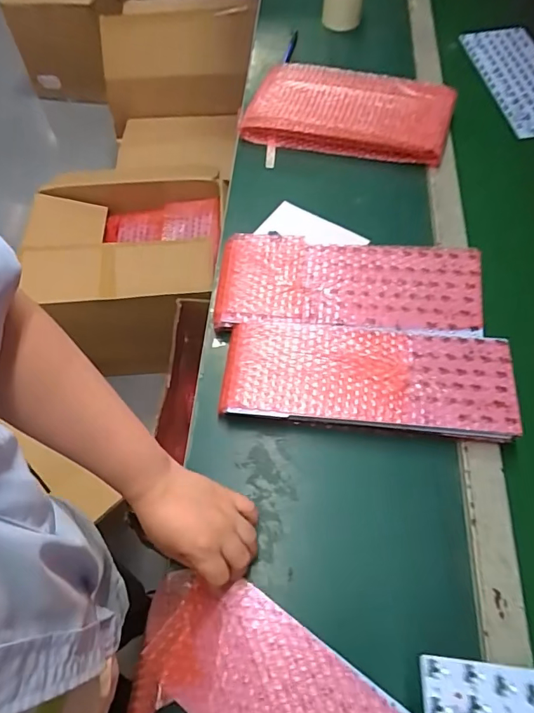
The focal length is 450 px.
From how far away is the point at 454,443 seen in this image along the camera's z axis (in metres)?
0.499

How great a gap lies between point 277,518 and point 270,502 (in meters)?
0.019

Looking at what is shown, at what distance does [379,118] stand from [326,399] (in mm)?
515

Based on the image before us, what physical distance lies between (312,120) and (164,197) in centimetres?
68.8

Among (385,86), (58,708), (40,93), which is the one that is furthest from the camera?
(40,93)

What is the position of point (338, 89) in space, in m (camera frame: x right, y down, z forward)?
(0.109, -0.418, 0.799)

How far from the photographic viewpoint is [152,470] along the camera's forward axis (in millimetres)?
380

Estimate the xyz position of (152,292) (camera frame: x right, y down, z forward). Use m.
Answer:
(-0.284, -0.144, 1.116)

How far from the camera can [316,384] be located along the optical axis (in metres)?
0.510

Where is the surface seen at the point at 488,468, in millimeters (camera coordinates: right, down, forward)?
(234, 124, 486)

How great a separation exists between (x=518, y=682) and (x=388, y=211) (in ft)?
1.896

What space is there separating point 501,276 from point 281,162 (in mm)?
795

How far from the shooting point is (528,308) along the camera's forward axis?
50.92 inches

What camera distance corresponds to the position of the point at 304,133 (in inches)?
30.10

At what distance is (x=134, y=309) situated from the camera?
1.148 m

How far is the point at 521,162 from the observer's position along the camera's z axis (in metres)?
1.107

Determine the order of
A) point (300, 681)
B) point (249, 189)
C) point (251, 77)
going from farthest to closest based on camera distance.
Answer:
point (251, 77) > point (249, 189) > point (300, 681)

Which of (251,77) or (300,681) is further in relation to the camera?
(251,77)

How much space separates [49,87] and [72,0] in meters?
0.410

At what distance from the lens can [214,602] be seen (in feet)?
1.297

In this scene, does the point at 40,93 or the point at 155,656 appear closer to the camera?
the point at 155,656

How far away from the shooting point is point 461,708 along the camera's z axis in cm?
28.5
